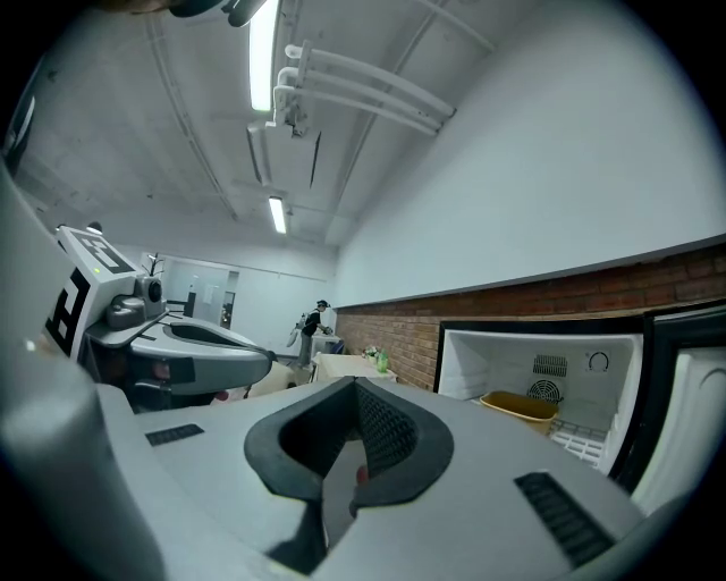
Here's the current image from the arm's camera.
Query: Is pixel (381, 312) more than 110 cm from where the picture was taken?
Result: Yes.
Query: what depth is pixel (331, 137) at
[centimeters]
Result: 168.6 cm.
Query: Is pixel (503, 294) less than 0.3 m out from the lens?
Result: No.
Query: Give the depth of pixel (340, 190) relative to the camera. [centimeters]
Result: 247.0 cm.
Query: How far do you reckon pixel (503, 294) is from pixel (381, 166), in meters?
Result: 2.110 m.
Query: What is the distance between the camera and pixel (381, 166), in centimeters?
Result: 195.1 cm.
